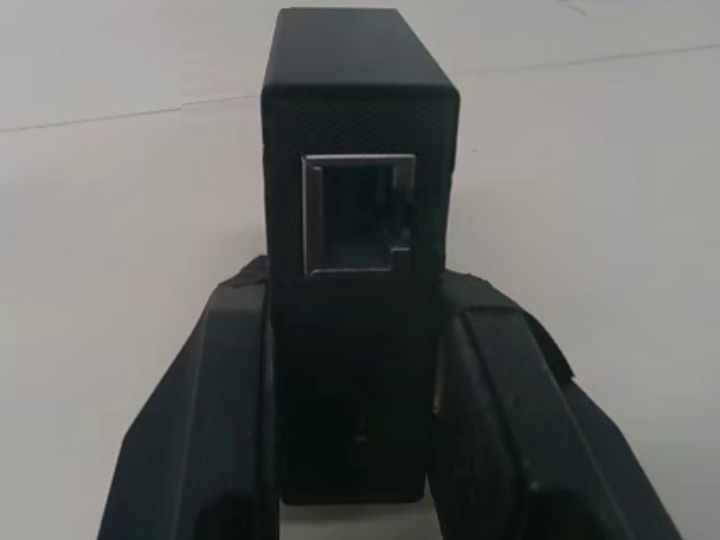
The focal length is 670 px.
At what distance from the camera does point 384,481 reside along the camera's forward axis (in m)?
0.09

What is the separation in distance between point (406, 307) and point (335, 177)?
18mm

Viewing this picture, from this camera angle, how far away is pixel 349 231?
79 millimetres

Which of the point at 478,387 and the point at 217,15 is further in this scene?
the point at 217,15

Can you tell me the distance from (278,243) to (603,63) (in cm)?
18.2

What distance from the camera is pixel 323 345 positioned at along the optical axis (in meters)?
0.08

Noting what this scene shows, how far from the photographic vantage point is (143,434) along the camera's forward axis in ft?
0.21

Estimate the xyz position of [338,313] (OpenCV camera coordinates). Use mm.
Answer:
(-3, 5, 81)

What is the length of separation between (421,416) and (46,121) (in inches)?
5.91

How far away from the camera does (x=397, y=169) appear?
0.07 m

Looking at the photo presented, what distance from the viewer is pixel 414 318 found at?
8.2cm

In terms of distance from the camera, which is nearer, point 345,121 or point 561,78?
point 345,121

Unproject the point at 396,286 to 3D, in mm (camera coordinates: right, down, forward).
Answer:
(4, 2, 81)

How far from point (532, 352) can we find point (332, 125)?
0.03 m

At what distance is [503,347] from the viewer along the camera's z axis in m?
0.07

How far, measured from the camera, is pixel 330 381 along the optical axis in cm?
8.4

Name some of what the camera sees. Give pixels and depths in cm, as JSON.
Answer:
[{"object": "small black box", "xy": [357, 158], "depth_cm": 7.4}]
